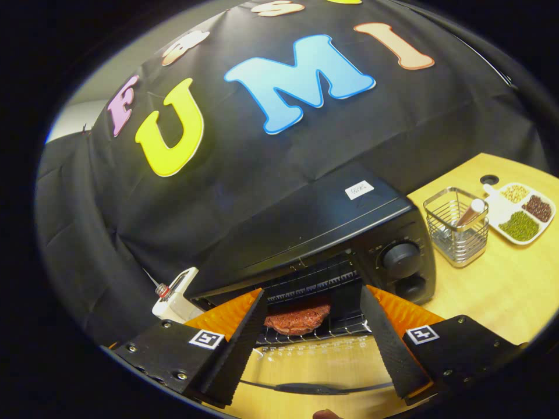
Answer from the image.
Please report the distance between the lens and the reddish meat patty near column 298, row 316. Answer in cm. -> 20.1
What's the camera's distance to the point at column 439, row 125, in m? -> 0.323
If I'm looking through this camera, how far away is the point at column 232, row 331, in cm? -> 8.0
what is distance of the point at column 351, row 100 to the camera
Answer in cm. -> 36.7
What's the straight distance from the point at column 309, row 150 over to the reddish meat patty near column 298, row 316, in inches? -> 16.8
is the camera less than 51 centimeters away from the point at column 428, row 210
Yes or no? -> yes
